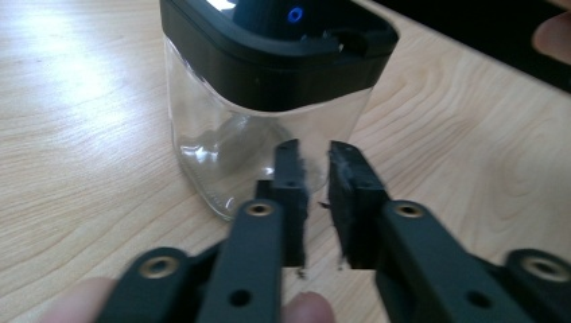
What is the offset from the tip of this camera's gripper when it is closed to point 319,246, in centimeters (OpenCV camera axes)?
(0.6, 3.2, 2.3)

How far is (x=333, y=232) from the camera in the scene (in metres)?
0.143

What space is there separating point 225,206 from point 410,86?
23.3 centimetres

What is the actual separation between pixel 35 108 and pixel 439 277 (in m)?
0.203

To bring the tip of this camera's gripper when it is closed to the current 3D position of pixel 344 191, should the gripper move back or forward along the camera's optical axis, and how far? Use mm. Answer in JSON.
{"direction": "back", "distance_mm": 28}

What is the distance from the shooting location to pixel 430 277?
52 mm

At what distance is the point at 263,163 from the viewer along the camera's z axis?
14.0 cm

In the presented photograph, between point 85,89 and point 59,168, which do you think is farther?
point 85,89

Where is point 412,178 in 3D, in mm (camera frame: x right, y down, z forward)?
(82, 11, 189)

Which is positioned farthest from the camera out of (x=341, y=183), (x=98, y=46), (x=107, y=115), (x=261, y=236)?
(x=98, y=46)

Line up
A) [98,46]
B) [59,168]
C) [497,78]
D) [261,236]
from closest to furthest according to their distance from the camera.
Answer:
[261,236]
[59,168]
[98,46]
[497,78]

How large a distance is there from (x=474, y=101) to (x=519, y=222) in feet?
0.525

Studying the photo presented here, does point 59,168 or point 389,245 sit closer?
point 389,245

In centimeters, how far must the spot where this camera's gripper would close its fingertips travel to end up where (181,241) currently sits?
6.1

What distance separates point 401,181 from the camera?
0.606 feet

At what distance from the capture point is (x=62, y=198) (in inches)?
4.97

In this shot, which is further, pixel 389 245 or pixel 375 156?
pixel 375 156

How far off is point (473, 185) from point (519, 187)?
0.133ft

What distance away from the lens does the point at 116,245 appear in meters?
0.117

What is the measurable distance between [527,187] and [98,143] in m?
0.281

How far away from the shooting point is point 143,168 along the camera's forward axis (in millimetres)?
147

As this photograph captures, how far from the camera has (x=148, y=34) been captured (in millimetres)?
245

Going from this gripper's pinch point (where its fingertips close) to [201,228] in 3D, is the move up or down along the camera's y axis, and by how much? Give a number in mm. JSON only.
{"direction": "down", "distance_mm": 22}

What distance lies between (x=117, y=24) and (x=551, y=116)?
0.440 meters

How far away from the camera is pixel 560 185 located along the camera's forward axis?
0.223 m

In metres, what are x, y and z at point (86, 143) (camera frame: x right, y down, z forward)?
(-0.103, -0.010, 0.150)

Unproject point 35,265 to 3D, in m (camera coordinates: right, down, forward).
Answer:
(-0.091, 0.038, 0.106)
